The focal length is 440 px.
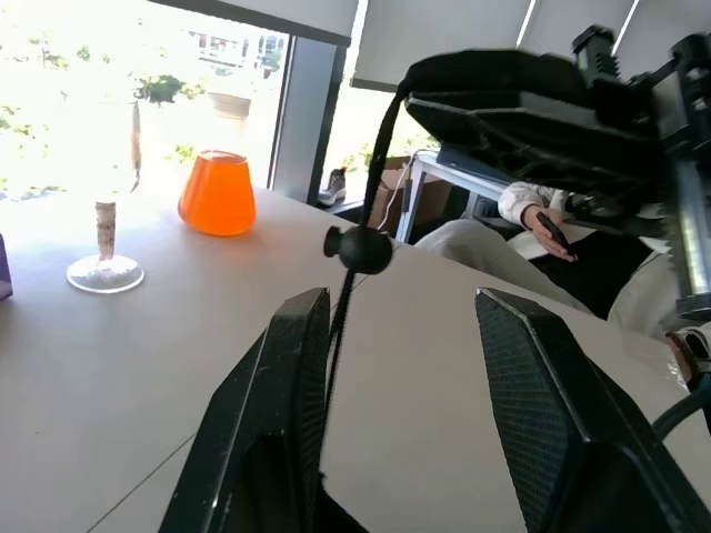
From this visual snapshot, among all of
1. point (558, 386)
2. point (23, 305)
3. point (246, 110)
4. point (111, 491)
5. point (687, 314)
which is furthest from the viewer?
point (246, 110)

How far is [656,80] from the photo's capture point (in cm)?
13.5

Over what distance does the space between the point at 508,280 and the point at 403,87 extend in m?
0.683

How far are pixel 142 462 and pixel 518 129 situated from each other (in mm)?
266

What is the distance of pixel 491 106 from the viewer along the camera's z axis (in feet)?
0.376

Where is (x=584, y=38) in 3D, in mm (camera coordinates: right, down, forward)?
(80, -80, 153)

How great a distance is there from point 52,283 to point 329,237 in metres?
0.347

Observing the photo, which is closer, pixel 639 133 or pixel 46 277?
pixel 639 133

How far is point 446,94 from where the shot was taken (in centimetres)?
11.4

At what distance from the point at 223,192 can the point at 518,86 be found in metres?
0.456

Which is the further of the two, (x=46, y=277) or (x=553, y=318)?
(x=46, y=277)

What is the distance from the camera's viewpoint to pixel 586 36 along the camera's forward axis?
154 millimetres

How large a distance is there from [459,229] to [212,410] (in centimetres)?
73.8

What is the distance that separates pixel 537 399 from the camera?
69mm

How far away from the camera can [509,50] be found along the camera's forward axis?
11.6cm

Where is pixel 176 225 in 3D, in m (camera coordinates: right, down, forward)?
(-0.223, -0.049, 0.539)

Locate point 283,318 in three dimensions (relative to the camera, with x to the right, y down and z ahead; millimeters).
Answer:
(-13, 10, 80)

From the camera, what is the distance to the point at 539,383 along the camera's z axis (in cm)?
6.9

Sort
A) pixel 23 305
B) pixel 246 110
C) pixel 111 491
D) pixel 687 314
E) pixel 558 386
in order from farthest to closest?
pixel 246 110
pixel 23 305
pixel 111 491
pixel 687 314
pixel 558 386

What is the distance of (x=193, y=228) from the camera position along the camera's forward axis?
21.00 inches

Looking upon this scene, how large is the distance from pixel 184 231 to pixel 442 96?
1.572 feet

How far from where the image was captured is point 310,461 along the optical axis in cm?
6.7

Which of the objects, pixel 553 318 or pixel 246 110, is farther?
pixel 246 110
